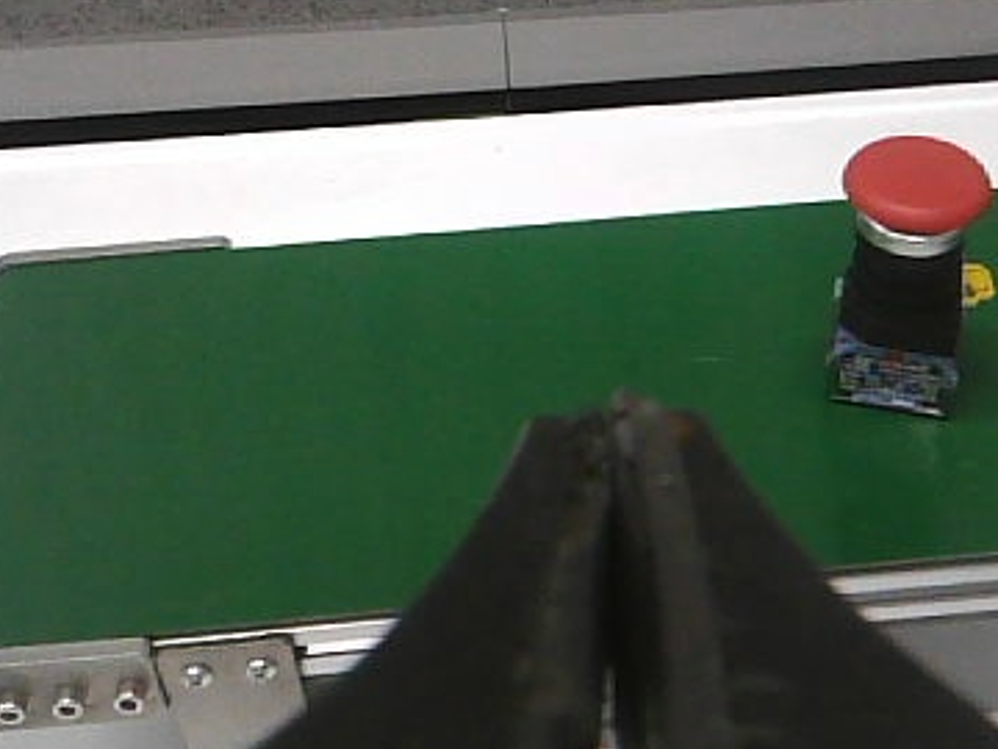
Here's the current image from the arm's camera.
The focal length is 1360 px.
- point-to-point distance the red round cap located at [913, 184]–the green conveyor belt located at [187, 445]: 21.5 cm
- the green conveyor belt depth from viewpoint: 38.8 cm
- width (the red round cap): 3.9 cm
